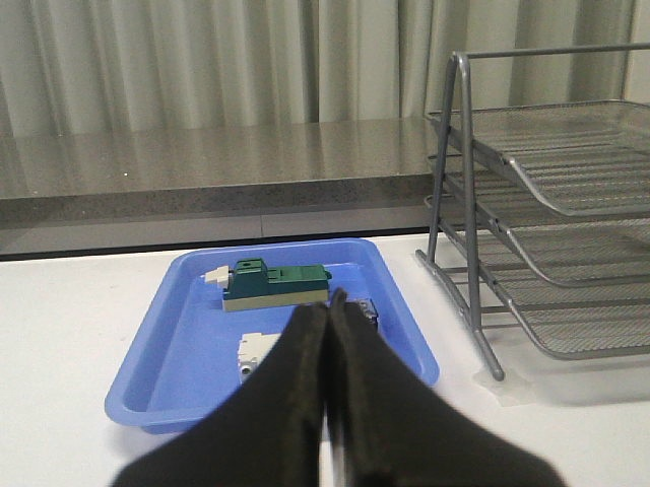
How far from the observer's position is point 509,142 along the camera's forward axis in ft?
1.832

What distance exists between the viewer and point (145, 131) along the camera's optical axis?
3.926 feet

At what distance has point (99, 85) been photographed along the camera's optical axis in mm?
1169

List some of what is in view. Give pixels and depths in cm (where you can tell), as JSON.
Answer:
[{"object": "rack", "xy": [548, 224]}, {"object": "white block", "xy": [255, 351], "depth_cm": 41.7}, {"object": "tray", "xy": [164, 366], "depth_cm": 46.1}, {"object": "green block", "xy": [275, 283], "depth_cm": 55.2}]

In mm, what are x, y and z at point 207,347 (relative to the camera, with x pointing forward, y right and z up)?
(491, -116, -125)

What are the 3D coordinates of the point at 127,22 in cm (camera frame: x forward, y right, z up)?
(110.6, -43.7, 43.6)

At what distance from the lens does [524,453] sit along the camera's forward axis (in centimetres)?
6.3

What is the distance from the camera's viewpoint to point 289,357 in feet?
0.305

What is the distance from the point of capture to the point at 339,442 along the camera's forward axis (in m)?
0.090

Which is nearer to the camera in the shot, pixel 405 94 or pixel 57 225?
pixel 57 225

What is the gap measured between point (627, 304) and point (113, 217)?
2.153 feet

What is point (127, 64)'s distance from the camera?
3.703 ft

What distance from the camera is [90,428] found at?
1.305 feet

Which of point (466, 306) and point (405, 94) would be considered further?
point (405, 94)

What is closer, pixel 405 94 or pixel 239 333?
pixel 239 333

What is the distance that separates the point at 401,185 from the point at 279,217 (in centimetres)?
18.8

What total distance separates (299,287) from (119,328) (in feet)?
0.651

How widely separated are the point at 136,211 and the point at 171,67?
0.547 metres
